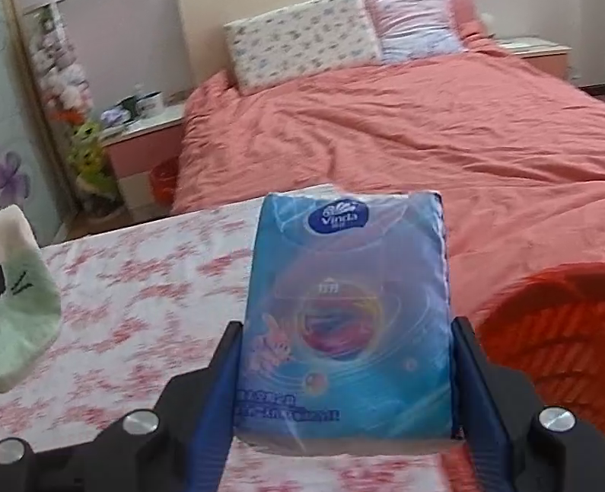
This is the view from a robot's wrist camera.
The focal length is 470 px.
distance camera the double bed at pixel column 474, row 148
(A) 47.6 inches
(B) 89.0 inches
A

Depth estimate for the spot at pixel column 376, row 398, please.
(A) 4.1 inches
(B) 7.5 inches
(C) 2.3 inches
A

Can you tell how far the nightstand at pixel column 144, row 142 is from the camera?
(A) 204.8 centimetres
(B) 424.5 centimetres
A

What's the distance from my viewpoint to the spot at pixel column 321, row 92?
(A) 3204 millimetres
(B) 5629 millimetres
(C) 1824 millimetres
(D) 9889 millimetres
C

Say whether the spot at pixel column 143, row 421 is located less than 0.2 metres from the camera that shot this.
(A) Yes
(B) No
A

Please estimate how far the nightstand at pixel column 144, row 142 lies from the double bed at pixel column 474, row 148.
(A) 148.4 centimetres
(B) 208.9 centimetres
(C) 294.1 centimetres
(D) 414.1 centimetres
A

